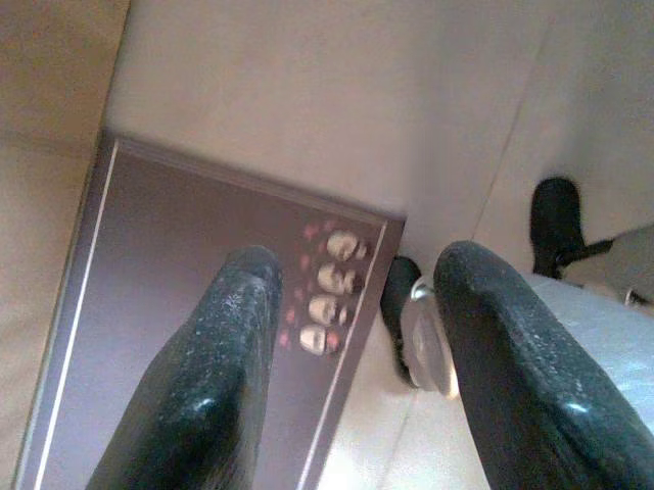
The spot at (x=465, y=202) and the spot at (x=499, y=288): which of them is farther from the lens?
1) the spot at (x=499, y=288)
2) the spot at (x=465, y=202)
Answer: 2) the spot at (x=465, y=202)
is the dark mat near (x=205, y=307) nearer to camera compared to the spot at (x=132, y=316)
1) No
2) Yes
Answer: 2) Yes
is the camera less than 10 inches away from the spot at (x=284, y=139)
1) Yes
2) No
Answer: 2) No
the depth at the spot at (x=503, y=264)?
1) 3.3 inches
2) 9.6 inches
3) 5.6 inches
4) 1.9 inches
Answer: 1) 3.3 inches
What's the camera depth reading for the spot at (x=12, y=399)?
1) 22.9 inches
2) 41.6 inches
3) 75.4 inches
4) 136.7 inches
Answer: 1) 22.9 inches
